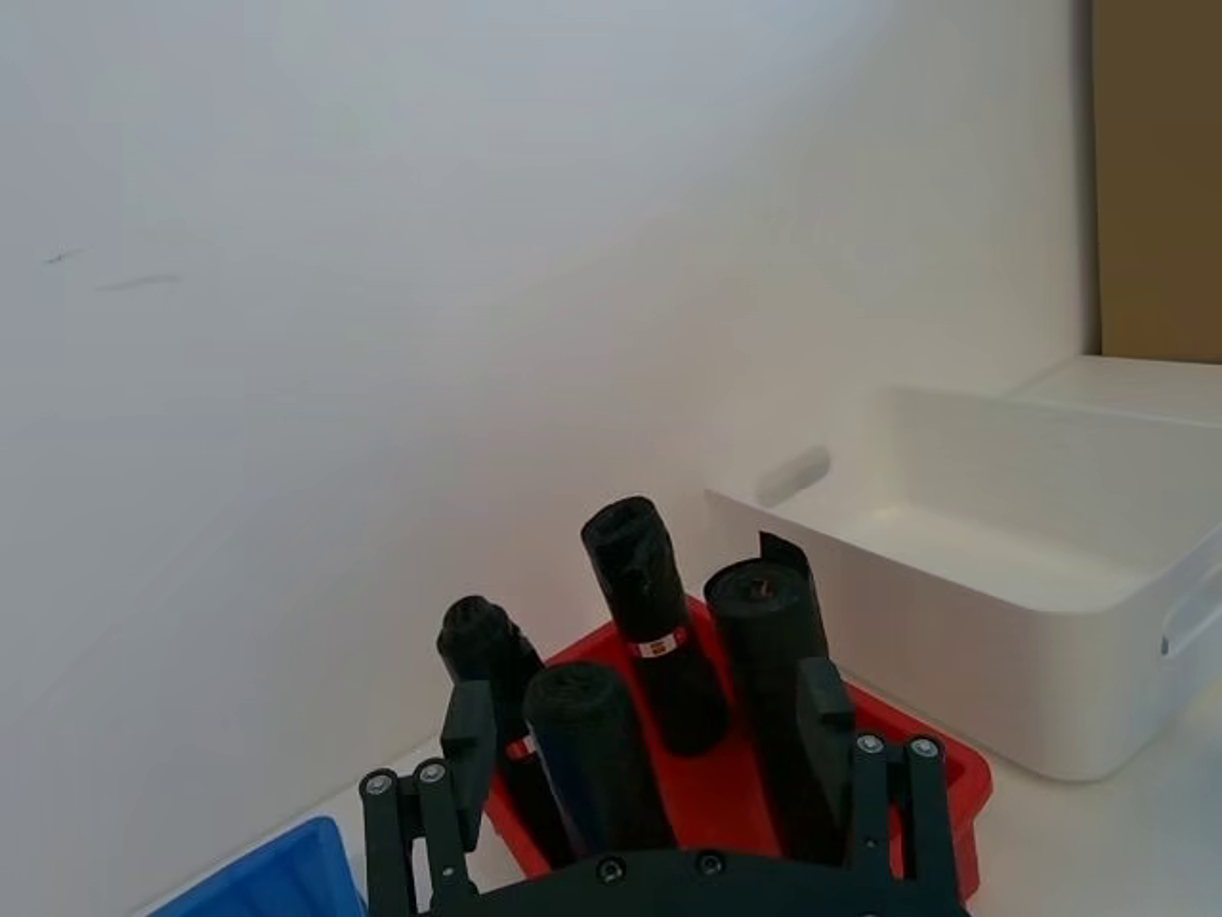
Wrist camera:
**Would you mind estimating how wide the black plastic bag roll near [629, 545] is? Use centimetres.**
3.9

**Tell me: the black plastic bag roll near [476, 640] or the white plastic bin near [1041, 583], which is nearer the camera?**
black plastic bag roll

